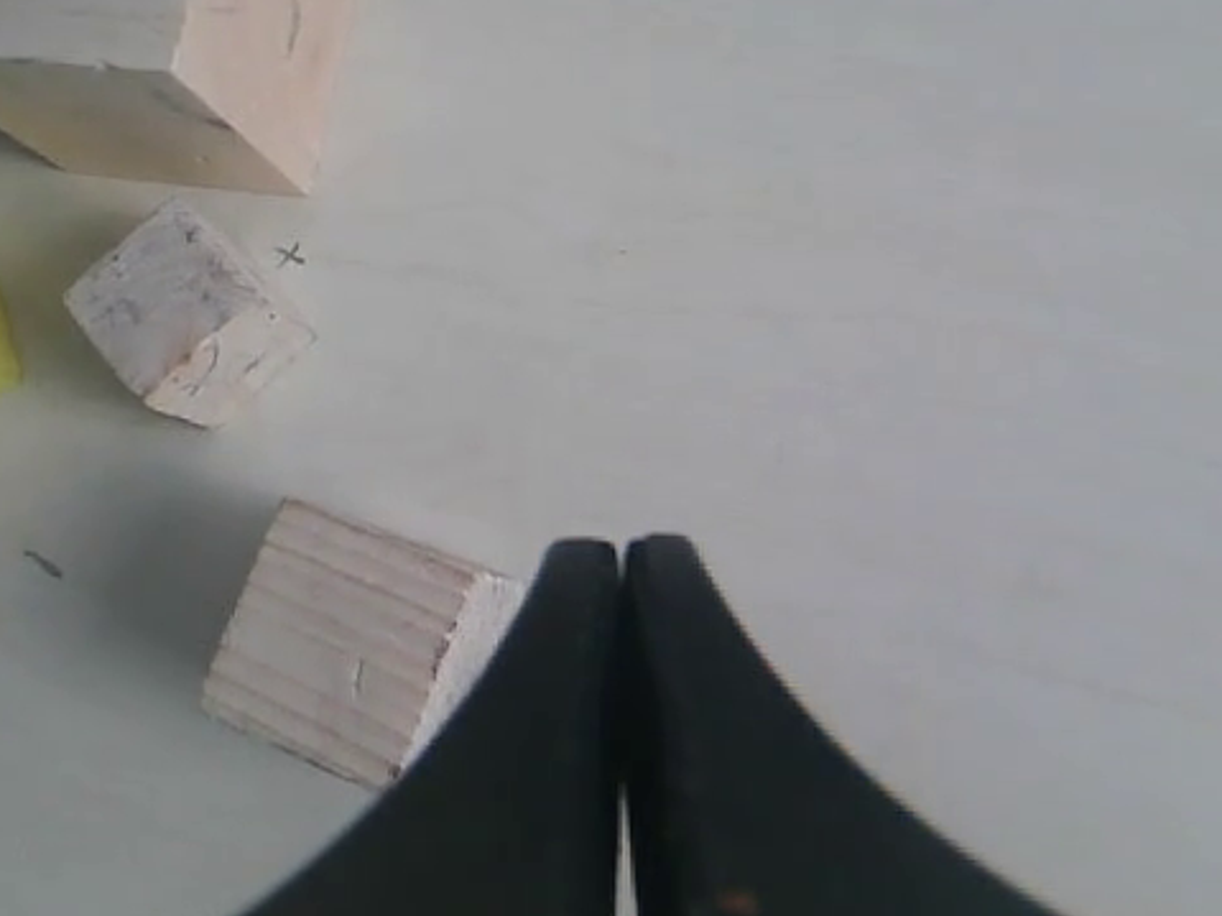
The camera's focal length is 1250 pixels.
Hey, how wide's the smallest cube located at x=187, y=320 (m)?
0.052 metres

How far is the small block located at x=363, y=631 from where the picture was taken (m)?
0.276 metres

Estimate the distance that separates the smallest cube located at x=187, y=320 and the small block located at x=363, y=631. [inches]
3.7 inches

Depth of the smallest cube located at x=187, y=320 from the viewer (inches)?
12.4 inches

